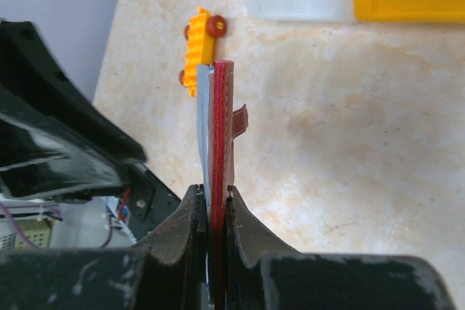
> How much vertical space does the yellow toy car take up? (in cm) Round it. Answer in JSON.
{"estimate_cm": 3}
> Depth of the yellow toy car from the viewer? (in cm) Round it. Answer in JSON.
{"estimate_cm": 38}
